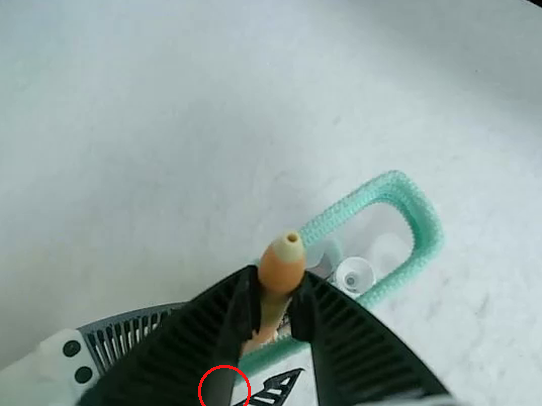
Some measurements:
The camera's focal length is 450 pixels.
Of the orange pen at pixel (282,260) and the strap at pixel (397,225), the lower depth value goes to the orange pen.
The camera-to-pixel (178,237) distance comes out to 14 inches.
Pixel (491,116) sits 14 inches from the camera.
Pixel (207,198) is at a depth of 14 inches.
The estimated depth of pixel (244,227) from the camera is 14 inches.
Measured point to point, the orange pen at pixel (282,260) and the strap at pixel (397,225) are 9 inches apart.
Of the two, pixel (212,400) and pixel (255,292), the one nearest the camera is pixel (212,400).
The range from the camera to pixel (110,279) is 14 inches.
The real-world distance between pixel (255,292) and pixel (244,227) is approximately 9 inches.
